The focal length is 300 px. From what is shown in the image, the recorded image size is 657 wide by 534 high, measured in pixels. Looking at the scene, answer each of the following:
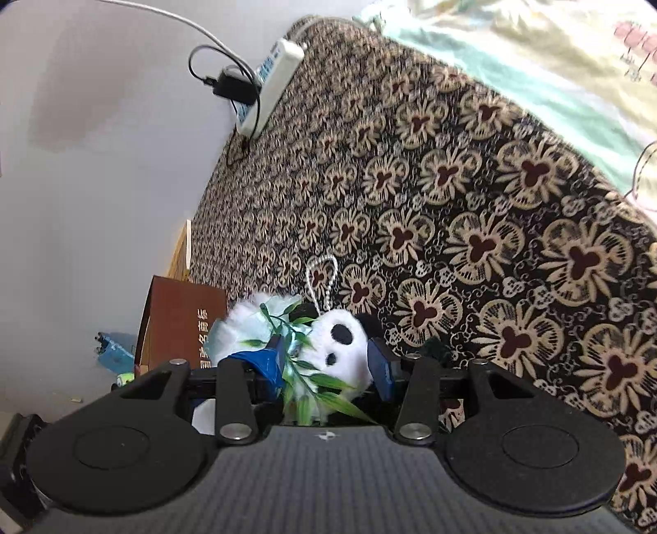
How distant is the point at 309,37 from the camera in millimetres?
378

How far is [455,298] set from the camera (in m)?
0.149

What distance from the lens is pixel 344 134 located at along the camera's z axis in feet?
0.835

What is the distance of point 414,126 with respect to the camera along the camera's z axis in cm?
19.1

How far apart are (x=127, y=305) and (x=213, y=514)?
44.27 inches

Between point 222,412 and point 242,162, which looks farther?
point 242,162

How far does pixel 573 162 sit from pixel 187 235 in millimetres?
790

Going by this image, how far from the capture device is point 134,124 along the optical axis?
20.42 inches

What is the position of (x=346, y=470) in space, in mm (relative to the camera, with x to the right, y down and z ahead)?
(3, 37, 47)

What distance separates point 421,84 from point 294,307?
0.180 m

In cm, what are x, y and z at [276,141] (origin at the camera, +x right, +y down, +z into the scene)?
(-7.0, -17.0, 38.4)

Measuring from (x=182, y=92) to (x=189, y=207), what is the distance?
310mm

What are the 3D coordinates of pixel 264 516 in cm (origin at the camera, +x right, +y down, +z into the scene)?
(-1.0, 3.9, 3.6)

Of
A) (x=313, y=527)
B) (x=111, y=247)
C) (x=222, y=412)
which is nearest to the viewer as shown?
(x=313, y=527)

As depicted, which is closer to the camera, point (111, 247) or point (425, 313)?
point (425, 313)

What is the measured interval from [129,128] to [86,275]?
1.739ft

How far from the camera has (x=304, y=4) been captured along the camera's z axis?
1.443 feet

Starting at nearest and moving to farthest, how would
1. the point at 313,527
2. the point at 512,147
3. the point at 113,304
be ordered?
the point at 313,527 → the point at 512,147 → the point at 113,304

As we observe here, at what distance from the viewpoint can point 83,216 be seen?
2.036 feet

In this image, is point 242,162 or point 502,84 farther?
point 242,162

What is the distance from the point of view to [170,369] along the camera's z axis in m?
0.079

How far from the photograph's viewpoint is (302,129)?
1.073ft

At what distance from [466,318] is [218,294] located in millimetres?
362
